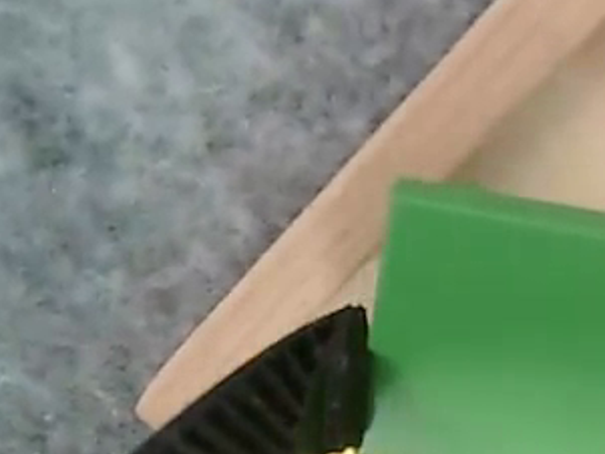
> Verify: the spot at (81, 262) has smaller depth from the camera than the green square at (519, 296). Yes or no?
no
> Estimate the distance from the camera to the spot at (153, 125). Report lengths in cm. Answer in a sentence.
The estimated depth of the spot at (153, 125) from the camera is 13 centimeters.
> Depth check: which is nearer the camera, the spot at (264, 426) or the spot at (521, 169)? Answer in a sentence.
Weighing the spot at (264, 426) against the spot at (521, 169) for camera distance, the nearer is the spot at (264, 426).
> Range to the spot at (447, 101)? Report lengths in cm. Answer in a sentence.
The spot at (447, 101) appears at a camera distance of 12 centimeters.
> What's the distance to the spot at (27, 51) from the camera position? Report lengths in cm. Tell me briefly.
The spot at (27, 51) sits 13 centimeters from the camera.
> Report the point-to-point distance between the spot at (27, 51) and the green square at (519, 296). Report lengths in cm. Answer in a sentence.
The vector from the spot at (27, 51) to the green square at (519, 296) has a length of 8 centimeters.
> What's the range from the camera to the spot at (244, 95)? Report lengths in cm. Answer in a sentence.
The camera is separated from the spot at (244, 95) by 13 centimeters.
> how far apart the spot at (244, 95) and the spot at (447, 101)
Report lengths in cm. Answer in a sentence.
The 3D distance between the spot at (244, 95) and the spot at (447, 101) comes to 3 centimeters.
